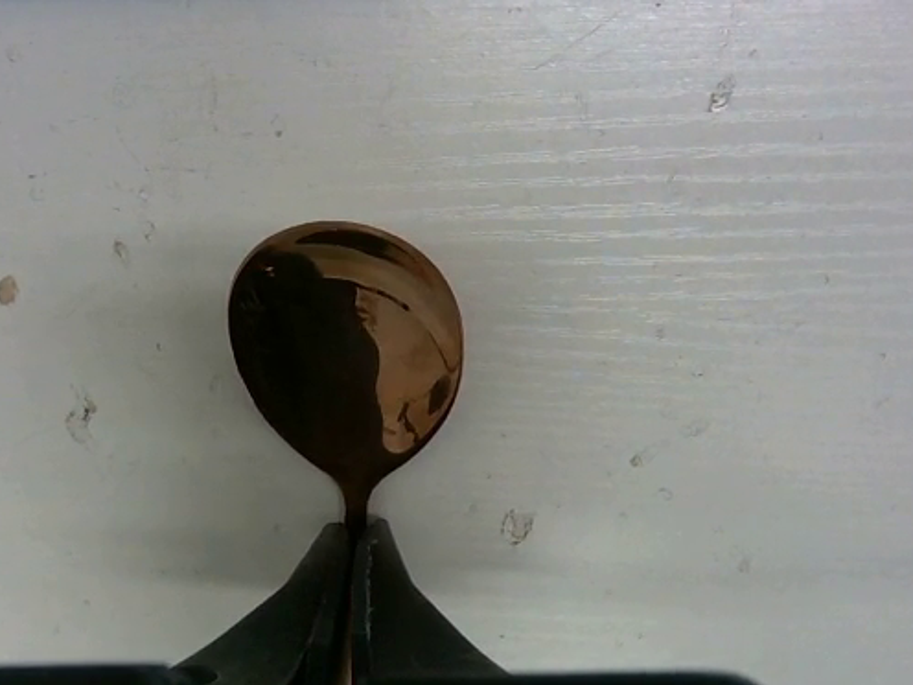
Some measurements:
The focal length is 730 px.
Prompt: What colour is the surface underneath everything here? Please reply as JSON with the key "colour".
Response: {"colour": "white"}

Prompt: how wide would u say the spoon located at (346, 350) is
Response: approx. 4.0 centimetres

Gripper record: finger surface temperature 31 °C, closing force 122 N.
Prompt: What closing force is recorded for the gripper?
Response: The gripper's recorded closing force is 122 N.

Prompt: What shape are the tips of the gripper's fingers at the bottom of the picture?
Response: The gripper's fingers taper towards narrow tips.

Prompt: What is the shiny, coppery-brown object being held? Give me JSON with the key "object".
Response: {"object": "spoon"}

